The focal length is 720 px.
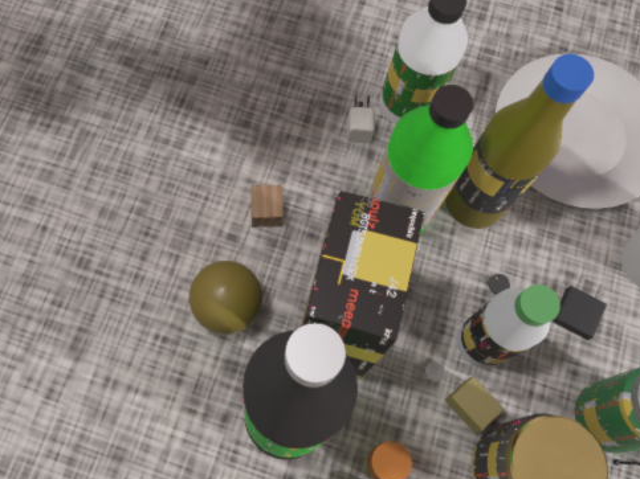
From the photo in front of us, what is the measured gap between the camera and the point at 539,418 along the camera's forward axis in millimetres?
573

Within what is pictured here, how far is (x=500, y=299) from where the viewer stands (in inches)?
23.32

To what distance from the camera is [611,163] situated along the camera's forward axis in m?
0.76

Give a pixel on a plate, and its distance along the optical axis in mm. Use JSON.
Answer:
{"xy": [599, 136], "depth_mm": 772}

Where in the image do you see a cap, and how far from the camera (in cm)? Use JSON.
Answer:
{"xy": [388, 462], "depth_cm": 61.5}

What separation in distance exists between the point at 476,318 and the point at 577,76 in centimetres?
21.8

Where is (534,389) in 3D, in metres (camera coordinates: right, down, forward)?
(0.197, 0.139, 0.678)

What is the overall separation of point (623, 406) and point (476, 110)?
1.106 ft

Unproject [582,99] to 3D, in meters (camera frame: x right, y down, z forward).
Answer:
(0.275, -0.147, 0.786)

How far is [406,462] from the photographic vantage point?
2.023 ft

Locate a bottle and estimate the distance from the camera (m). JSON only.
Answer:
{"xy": [298, 391], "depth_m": 0.399}

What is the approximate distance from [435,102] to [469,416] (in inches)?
10.99

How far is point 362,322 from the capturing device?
1.665ft

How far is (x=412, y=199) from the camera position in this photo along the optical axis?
62.2 centimetres

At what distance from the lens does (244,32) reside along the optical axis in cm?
78.3

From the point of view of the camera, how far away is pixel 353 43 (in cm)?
79.0

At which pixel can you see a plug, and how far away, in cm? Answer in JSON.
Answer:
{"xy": [581, 311], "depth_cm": 69.4}
